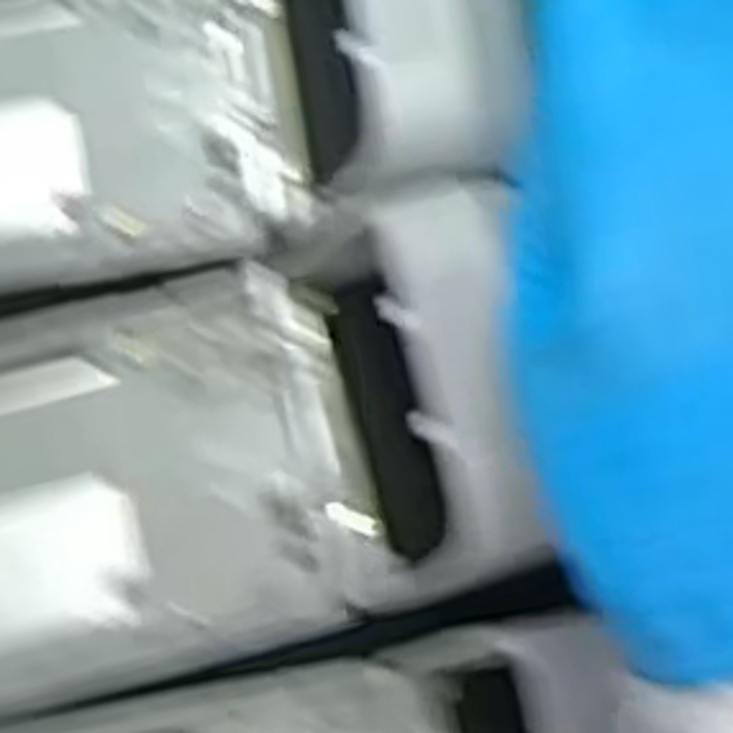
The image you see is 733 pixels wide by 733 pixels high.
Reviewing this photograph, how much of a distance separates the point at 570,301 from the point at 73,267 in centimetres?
15.1

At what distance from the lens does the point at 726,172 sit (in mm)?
236

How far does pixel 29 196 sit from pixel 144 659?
0.372ft

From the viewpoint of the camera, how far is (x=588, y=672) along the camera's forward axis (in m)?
0.309

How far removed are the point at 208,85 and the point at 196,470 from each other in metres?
0.096

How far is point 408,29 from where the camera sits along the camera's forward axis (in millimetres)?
336

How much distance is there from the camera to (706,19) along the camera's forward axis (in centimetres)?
25.4

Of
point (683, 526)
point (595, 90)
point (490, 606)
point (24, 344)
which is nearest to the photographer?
point (683, 526)

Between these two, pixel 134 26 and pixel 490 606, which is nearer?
pixel 490 606

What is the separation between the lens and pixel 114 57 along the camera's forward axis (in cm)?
38.0

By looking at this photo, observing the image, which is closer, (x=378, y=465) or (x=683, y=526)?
(x=683, y=526)

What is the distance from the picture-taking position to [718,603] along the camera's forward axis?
8.54 inches

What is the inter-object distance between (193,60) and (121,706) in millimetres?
155

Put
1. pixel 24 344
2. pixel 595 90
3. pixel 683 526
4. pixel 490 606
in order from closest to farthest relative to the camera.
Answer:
1. pixel 683 526
2. pixel 595 90
3. pixel 490 606
4. pixel 24 344

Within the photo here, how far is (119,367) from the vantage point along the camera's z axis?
0.360 metres

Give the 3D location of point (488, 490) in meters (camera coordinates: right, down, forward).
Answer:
(0.025, 0.026, 0.326)

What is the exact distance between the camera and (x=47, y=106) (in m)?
0.377

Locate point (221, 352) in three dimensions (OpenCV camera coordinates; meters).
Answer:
(-0.034, -0.003, 0.360)

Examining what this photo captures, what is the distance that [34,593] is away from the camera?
348 millimetres

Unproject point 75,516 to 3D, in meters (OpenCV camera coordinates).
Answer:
(-0.066, 0.034, 0.354)

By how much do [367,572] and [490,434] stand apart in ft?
0.172

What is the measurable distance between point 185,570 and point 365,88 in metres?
0.115

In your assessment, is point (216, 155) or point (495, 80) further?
point (216, 155)
